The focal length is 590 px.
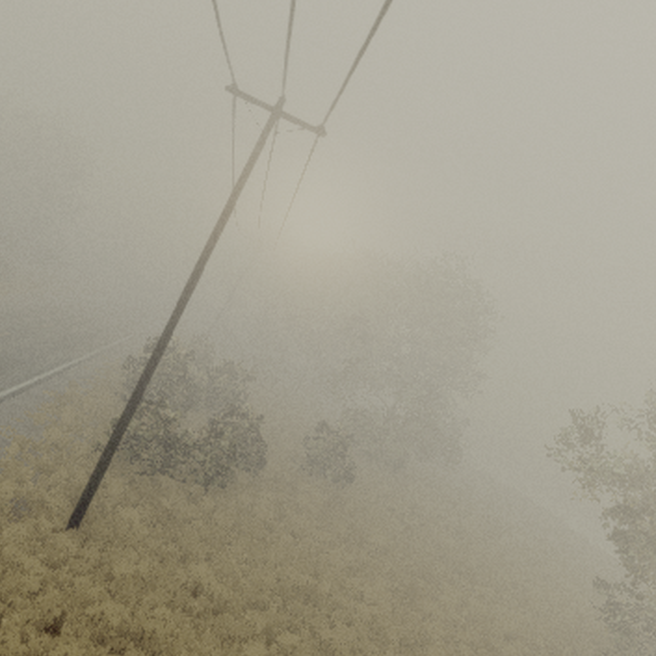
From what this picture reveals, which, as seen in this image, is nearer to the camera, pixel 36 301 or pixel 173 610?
pixel 173 610

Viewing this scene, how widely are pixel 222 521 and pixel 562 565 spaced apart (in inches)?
930

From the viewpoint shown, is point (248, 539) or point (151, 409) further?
point (151, 409)

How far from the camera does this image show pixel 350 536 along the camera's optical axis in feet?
81.0

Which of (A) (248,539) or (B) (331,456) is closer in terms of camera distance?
(A) (248,539)

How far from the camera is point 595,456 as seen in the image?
2326 centimetres

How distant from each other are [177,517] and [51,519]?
15.2 ft

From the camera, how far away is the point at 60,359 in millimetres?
30732

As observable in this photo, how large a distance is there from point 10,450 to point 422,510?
71.8 feet

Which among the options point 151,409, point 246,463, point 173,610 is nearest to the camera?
point 173,610

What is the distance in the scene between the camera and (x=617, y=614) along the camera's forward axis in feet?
77.3

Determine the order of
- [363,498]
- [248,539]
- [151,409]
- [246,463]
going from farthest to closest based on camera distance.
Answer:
[363,498], [246,463], [151,409], [248,539]

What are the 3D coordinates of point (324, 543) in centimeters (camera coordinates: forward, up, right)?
(2280, -756, -22)

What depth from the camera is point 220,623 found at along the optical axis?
14390 millimetres

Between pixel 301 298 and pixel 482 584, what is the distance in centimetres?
3162
